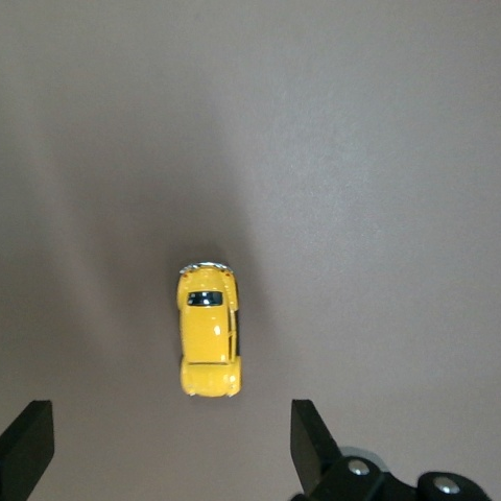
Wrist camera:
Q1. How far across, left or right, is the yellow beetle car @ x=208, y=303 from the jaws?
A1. Right 1.7 centimeters

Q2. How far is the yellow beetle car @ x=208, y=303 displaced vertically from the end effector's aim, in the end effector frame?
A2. Up 1.6 centimeters

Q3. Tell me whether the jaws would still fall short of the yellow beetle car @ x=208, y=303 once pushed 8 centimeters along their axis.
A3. Yes

